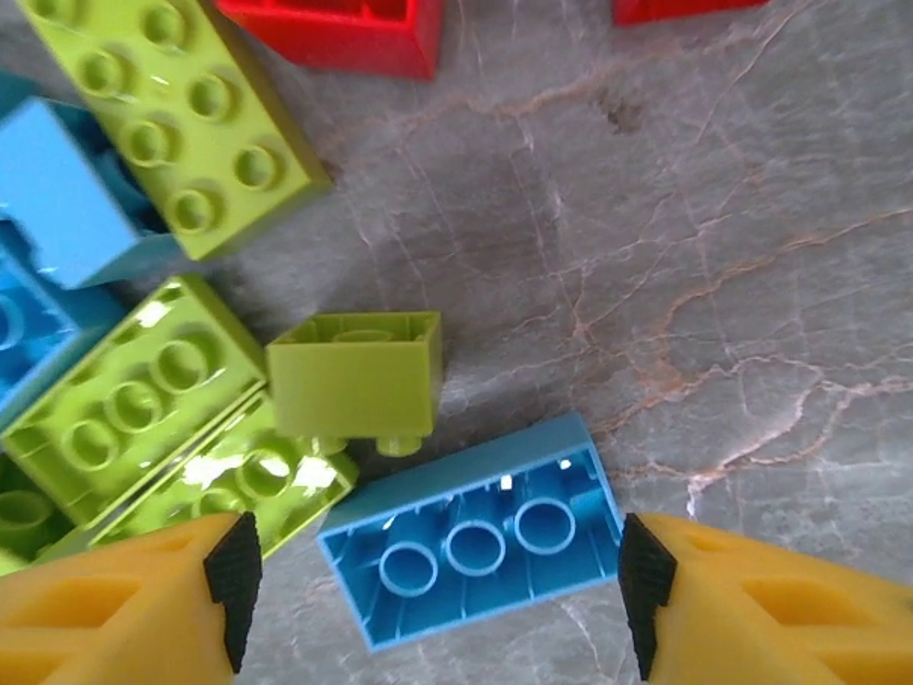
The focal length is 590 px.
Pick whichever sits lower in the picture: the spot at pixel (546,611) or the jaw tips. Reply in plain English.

In the picture, the spot at pixel (546,611) appears lower than the jaw tips.

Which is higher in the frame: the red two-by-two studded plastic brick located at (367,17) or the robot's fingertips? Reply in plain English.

In the frame, the red two-by-two studded plastic brick located at (367,17) appears higher than the robot's fingertips.

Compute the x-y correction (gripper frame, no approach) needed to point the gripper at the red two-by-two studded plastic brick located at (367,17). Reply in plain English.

Relative to where the gripper currently aims, the red two-by-two studded plastic brick located at (367,17) lies 0.011 m left and 0.075 m up.

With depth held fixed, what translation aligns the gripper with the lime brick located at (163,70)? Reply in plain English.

The horizontal and vertical correction to target the lime brick located at (163,70) is 0.055 m left and 0.066 m up.

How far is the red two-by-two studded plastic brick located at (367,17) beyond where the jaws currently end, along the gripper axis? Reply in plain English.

The approach depth from the fingertips to the red two-by-two studded plastic brick located at (367,17) is about 0.035 m.

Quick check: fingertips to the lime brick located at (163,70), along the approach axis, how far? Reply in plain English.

The approach-axis offset between the TCP and the lime brick located at (163,70) is 0.059 m.

